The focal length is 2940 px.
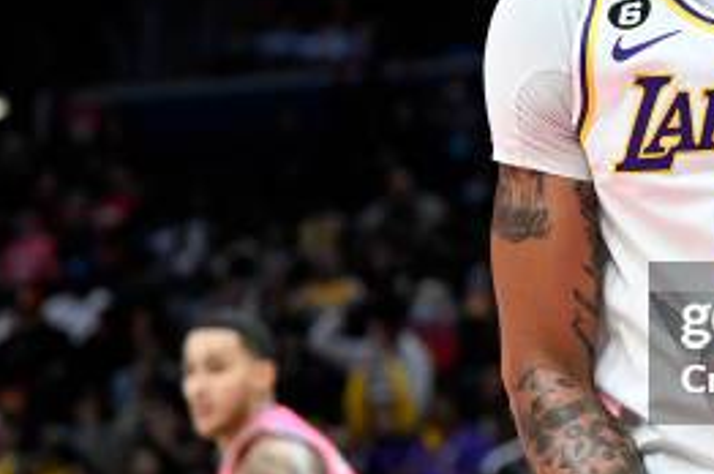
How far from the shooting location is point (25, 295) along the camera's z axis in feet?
60.4

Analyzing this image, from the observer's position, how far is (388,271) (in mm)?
16537

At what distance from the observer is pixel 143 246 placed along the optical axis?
1891cm

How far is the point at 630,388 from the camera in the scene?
4169mm

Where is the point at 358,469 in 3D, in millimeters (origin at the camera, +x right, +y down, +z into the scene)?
(8, 1164, 14732)

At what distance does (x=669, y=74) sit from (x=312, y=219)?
47.0 feet

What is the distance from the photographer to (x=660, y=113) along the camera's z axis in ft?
13.2

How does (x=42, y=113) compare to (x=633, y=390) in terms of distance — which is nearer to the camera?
(x=633, y=390)

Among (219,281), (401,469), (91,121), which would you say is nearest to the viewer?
(401,469)

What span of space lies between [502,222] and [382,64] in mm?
15869

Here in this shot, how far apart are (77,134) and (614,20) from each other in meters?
16.7

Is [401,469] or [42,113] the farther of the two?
[42,113]

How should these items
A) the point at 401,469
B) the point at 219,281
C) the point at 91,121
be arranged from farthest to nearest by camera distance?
the point at 91,121
the point at 219,281
the point at 401,469

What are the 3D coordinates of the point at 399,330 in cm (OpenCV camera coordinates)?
(23, 50, 1566)

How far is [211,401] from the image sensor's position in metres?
7.27

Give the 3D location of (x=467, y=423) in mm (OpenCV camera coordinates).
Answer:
(555, 938, 14786)

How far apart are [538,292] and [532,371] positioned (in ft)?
0.37

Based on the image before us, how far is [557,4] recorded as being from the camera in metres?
4.17

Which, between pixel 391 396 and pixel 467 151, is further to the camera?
pixel 467 151

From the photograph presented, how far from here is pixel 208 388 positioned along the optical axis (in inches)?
286

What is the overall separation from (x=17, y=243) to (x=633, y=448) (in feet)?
50.2

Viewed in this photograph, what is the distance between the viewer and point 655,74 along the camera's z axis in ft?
13.2

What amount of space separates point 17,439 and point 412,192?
2.88 m
